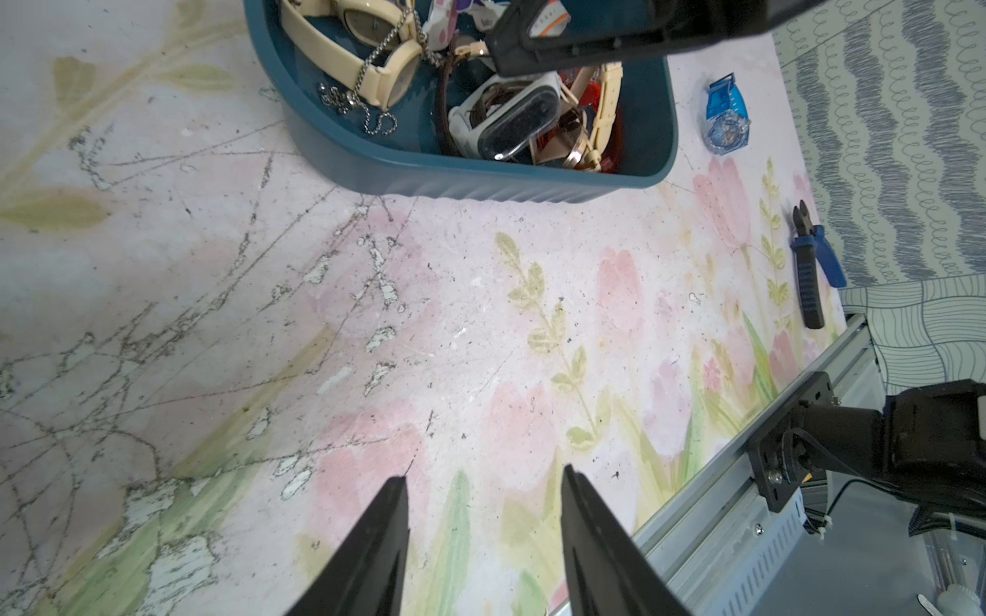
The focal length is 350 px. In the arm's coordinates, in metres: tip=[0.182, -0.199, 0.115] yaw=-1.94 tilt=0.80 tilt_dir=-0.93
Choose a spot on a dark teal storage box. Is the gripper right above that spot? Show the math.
Dark teal storage box: pixel (398, 163)
Where the gripper would land: (392, 434)
Offset right in the picture ≈ -0.020 m
Offset up in the picture ≈ 0.108 m
Picture right, in the arm's axes = (cos(yaw), sin(yaw)) = (cos(-1.94), sin(-1.94)) = (-0.361, -0.933)
Picture up, in the arm's axes = (-sin(yaw), cos(yaw)) = (0.933, -0.361)
Move = offset right × picture right + offset up × picture up = -0.020 × (-0.361, -0.933) + 0.108 × (0.933, -0.361) = (0.108, -0.020) m
Goal = tip + move = (0.182, -0.199) + (0.108, -0.020) = (0.290, -0.219) m
Distance to move = √(0.108² + (-0.020)²) = 0.110 m
Lined up (within 0.02 m)? 0.110 ≥ 0.02, so no
